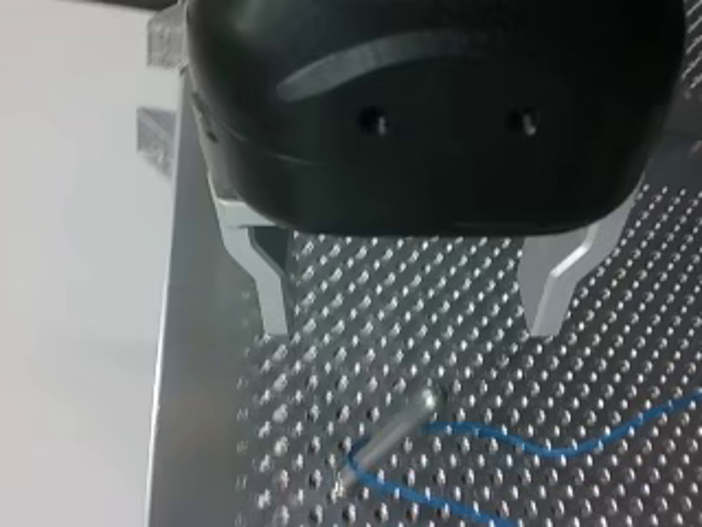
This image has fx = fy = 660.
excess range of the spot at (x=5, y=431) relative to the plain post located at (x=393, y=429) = 65 mm
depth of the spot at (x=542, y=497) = 428 mm
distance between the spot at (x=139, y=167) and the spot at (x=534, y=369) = 320 mm
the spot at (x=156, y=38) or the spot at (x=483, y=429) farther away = the spot at (x=156, y=38)
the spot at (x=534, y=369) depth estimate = 474 mm
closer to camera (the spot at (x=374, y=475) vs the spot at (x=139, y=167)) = the spot at (x=374, y=475)
